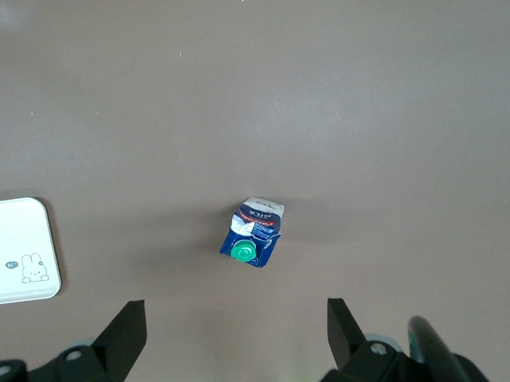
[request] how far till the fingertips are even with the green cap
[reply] About 26.6 centimeters.
